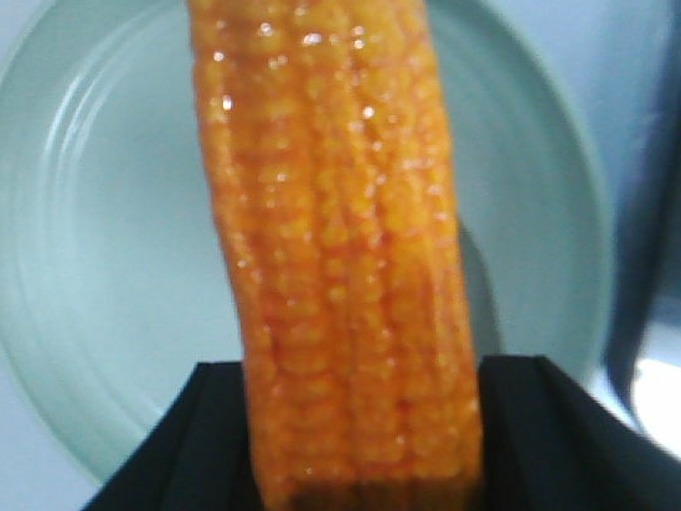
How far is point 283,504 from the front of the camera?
0.287 ft

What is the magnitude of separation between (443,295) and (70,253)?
0.170 metres

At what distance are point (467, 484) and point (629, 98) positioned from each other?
134 mm

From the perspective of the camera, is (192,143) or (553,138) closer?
(553,138)

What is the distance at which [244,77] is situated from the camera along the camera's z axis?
0.273ft

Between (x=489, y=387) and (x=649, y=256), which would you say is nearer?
(x=489, y=387)

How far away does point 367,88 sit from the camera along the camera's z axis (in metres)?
0.083

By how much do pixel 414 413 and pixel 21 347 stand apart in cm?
16.7

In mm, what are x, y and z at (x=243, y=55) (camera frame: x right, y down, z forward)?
(-13, -27, 83)

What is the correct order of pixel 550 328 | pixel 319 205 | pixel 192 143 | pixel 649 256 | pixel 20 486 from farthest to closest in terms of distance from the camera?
pixel 20 486 > pixel 192 143 > pixel 550 328 > pixel 649 256 > pixel 319 205

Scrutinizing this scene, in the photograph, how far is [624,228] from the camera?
158 millimetres

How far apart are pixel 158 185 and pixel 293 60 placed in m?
0.139

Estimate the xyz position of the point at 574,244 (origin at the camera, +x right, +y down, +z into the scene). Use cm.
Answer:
(6.5, -0.3, 16.8)

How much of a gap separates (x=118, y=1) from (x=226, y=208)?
140 millimetres

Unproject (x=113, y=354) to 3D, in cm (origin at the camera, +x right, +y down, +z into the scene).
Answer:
(-7.9, 3.4, 21.8)

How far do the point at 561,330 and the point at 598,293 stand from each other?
0.056ft

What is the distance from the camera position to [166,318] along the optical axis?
21.5 cm

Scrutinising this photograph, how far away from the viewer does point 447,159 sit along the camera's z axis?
8.9 centimetres

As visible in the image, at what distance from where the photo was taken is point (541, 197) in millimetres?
176

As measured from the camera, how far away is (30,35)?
0.190 metres

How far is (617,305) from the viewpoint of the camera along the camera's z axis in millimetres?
158

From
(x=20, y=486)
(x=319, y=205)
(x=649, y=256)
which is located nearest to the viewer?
(x=319, y=205)

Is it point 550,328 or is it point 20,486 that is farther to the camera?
point 20,486
